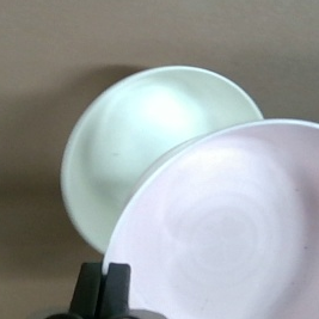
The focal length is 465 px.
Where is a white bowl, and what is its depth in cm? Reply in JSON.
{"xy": [136, 147], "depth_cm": 26.9}
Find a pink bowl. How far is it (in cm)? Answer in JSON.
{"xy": [268, 249], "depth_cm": 19.6}
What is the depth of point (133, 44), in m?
0.270
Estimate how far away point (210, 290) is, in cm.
19.6
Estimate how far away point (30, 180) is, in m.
0.279
